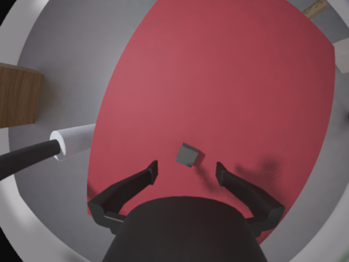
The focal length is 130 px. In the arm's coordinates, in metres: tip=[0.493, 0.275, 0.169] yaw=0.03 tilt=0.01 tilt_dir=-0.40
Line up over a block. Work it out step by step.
Block: at (186, 155)
Going straight down, the gripper lands at: (186, 151)
Error right in the picture ≈ 0.001 m
Error up in the picture ≈ -0.007 m
Picture right, in the arm's axes = (cos(yaw), sin(yaw)) = (cos(0.03), sin(0.03)) = (1.000, 0.030)
Picture up, in the arm's axes = (-sin(yaw), cos(yaw)) = (-0.030, 1.000)
Move = error right × picture right + error up × picture up = 0.001 × (1.000, 0.030) + (-0.007) × (-0.030, 1.000) = (0.001, -0.007) m
Goal = tip + move = (0.493, 0.275) + (0.001, -0.007) = (0.494, 0.268) m
Length of the move = √(0.001² + (-0.007)²) = 0.007 m
Lined up before moving (within 0.02 m)? 0.007 < 0.02, so yes
